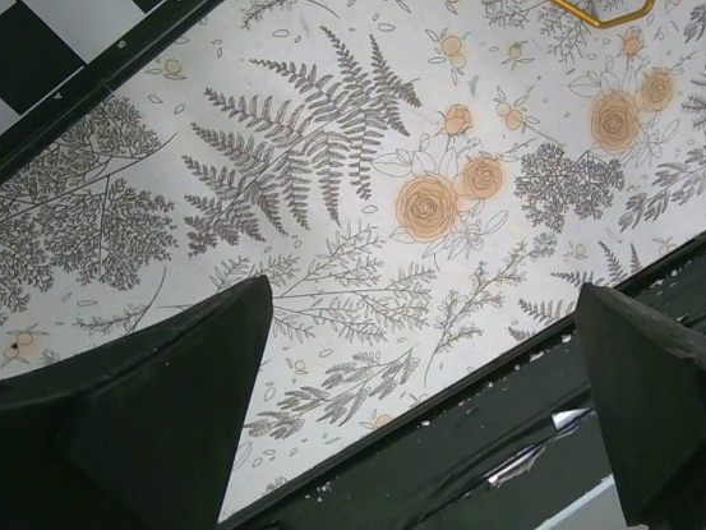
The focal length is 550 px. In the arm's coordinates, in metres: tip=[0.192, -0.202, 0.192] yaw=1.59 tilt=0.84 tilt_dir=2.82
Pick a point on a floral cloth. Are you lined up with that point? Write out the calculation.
Floral cloth: pixel (418, 150)
Spot straight below the gripper: (318, 233)
Error right in the picture ≈ 0.060 m
Error up in the picture ≈ 0.049 m
Picture right, in the arm's axes = (cos(yaw), sin(yaw)) = (cos(1.59), sin(1.59)) = (-0.019, 1.000)
Picture up, in the arm's axes = (-sin(yaw), cos(yaw)) = (-1.000, -0.019)
Move = error right × picture right + error up × picture up = 0.060 × (-0.019, 1.000) + 0.049 × (-1.000, -0.019) = (-0.050, 0.059) m
New position = tip + move = (0.192, -0.202) + (-0.050, 0.059) = (0.142, -0.143) m
Length of the move = √((-0.050)² + 0.059²) = 0.077 m
Lined up (within 0.02 m)? 0.077 ≥ 0.02, so no
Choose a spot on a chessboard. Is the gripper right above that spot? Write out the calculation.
Chessboard: pixel (38, 3)
Spot straight below the gripper: (318, 233)
Error right in the picture ≈ -0.127 m
Error up in the picture ≈ 0.110 m
Picture right, in the arm's axes = (cos(yaw), sin(yaw)) = (cos(1.59), sin(1.59)) = (-0.019, 1.000)
Picture up, in the arm's axes = (-sin(yaw), cos(yaw)) = (-1.000, -0.019)
Move = error right × picture right + error up × picture up = -0.127 × (-0.019, 1.000) + 0.110 × (-1.000, -0.019) = (-0.108, -0.129) m
New position = tip + move = (0.192, -0.202) + (-0.108, -0.129) = (0.084, -0.331) m
Length of the move = √((-0.108)² + (-0.129)²) = 0.168 m
Lined up (within 0.02 m)? 0.168 ≥ 0.02, so no
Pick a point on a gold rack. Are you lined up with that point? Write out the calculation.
Gold rack: pixel (595, 22)
Spot straight below the gripper: (318, 233)
Error right in the picture ≈ 0.182 m
Error up in the picture ≈ 0.135 m
Picture right, in the arm's axes = (cos(yaw), sin(yaw)) = (cos(1.59), sin(1.59)) = (-0.019, 1.000)
Picture up, in the arm's axes = (-sin(yaw), cos(yaw)) = (-1.000, -0.019)
Move = error right × picture right + error up × picture up = 0.182 × (-0.019, 1.000) + 0.135 × (-1.000, -0.019) = (-0.138, 0.179) m
New position = tip + move = (0.192, -0.202) + (-0.138, 0.179) = (0.054, -0.023) m
Length of the move = √((-0.138)² + 0.179²) = 0.226 m
Lined up (within 0.02 m)? 0.226 ≥ 0.02, so no
